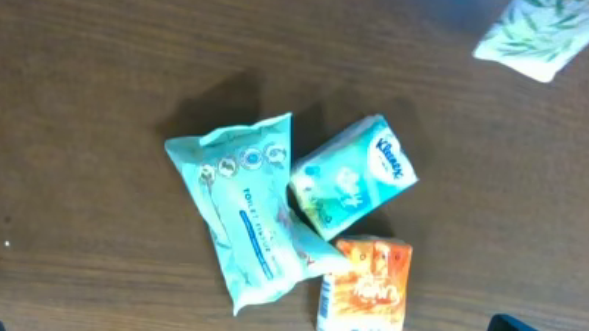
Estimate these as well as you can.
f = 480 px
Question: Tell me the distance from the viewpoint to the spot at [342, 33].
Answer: 33.8 centimetres

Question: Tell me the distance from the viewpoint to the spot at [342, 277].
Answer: 31.1 centimetres

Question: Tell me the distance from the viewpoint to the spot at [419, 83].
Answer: 35.0 centimetres

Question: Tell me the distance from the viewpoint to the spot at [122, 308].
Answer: 31.0 centimetres

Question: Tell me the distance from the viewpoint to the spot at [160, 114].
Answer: 31.3 centimetres

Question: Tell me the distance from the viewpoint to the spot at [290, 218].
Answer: 29.7 centimetres

